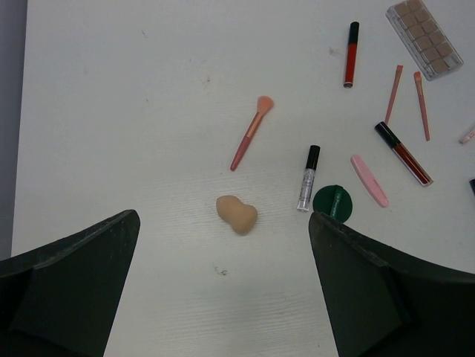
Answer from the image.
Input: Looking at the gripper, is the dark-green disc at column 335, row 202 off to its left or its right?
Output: right
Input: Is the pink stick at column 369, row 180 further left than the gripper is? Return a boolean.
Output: false
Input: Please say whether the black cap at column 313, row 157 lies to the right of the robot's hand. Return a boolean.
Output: true
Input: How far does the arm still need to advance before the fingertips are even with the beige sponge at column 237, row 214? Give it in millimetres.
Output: approximately 113 millimetres
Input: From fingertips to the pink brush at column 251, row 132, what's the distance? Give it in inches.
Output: approximately 10.5 inches
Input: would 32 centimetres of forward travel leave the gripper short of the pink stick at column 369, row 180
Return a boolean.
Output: false
